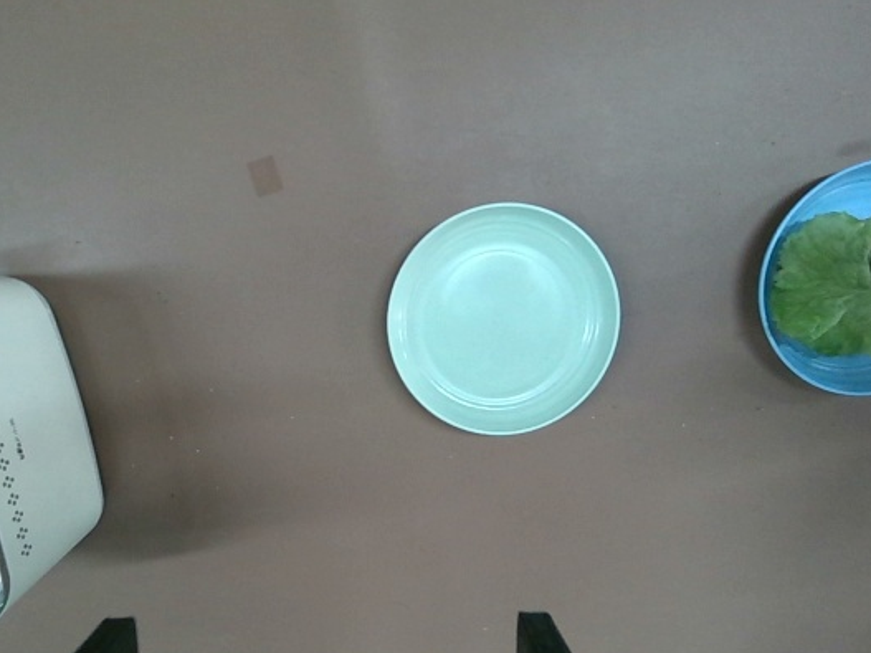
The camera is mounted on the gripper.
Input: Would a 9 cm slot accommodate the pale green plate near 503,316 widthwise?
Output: No.
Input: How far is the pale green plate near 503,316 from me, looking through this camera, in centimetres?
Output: 56.2 cm.
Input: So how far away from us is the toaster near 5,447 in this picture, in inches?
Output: 17.9 in.
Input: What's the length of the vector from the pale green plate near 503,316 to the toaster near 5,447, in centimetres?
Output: 40.5 cm.
